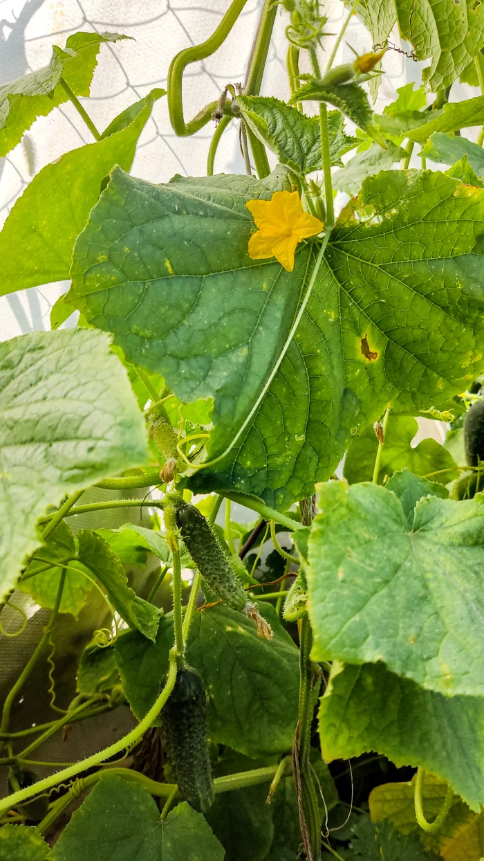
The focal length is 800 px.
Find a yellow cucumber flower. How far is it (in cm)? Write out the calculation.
Pixel: (280, 228)
Edge pixels: (264, 258), (296, 191)
Apparent size = sqrt((296 - 264)**2 + (258 - 191)**2) = 74 px
True size ~ 4.0 cm
Depth = focal length * true size / apparent size = 800 * 4.0 / 74 = 43.2 cm
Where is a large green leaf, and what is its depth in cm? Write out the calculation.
Pixel: (226, 676)
Edge pixels: (117, 639), (296, 703)
Apparent size = sqrt((296 - 117)**2 + (703 - 639)**2) = 190 px
True size ~ 13.0 cm
Depth = focal length * true size / apparent size = 800 * 13.0 / 190 = 54.7 cm
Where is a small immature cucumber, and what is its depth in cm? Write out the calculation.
Pixel: (187, 738)
Edge pixels: (180, 670), (196, 809)
Apparent size = sqrt((196 - 180)**2 + (809 - 670)**2) = 140 px
True size ~ 8.2 cm
Depth = focal length * true size / apparent size = 800 * 8.2 / 140 = 46.9 cm
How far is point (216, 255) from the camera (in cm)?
41.5
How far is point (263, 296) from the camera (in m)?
0.42
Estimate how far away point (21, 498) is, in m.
0.31
